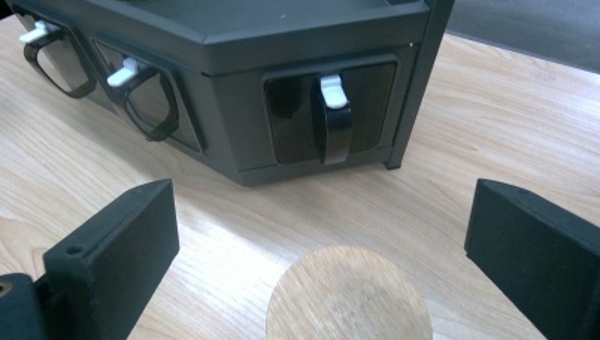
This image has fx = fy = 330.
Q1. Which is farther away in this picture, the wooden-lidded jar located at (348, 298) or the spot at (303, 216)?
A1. The spot at (303, 216).

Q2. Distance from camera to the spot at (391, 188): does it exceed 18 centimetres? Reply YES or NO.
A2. YES.

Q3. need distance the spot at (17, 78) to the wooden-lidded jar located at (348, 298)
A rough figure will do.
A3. Straight line: 47 centimetres.

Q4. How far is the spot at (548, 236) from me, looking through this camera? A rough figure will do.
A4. Roughly 7 centimetres.

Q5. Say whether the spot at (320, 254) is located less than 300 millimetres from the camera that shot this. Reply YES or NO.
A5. YES.

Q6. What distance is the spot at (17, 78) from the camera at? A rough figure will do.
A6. 38 centimetres or so.

